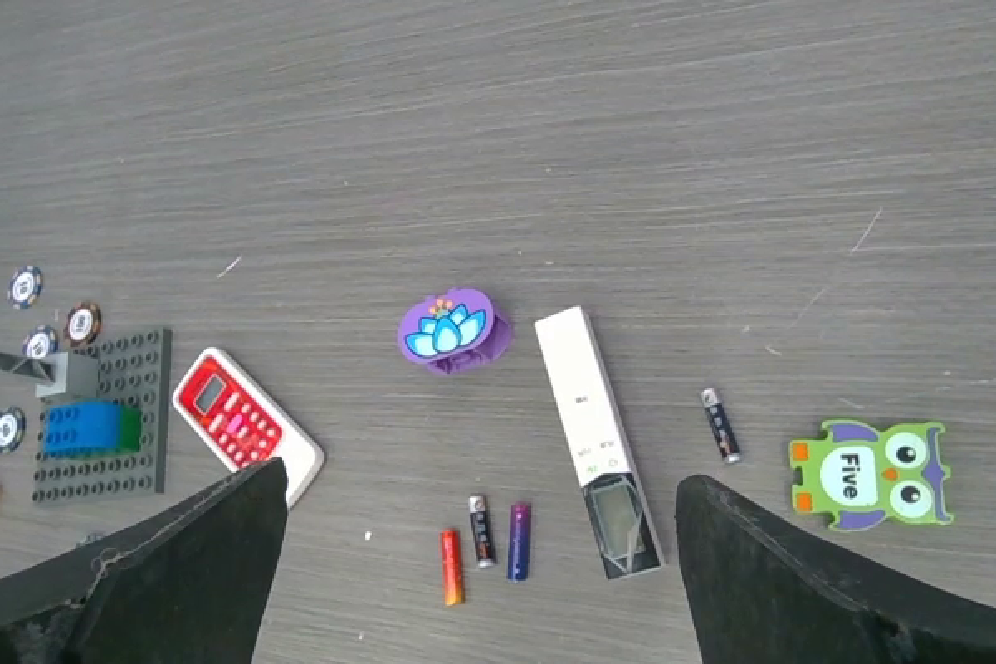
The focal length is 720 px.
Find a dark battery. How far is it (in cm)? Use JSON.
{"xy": [709, 399], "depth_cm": 39.1}
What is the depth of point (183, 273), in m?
0.568
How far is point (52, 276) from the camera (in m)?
0.627
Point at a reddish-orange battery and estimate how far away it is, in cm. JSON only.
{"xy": [450, 532], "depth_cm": 43.3}
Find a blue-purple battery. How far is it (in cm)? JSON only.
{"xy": [520, 532], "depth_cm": 41.6}
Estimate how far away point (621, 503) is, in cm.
38.0
